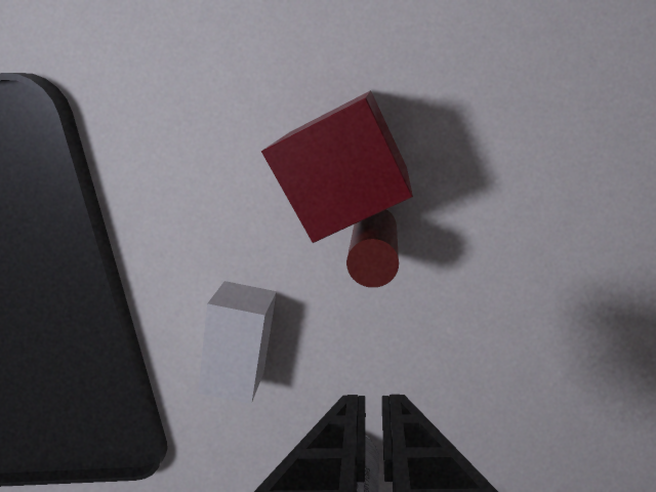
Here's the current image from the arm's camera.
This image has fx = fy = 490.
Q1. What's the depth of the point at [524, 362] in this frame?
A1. approx. 295 millimetres

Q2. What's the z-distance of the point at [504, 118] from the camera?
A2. approx. 247 millimetres

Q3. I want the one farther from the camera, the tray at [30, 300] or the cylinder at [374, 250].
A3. the tray

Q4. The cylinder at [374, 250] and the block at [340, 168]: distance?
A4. approx. 43 millimetres

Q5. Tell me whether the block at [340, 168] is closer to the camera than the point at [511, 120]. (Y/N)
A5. Y

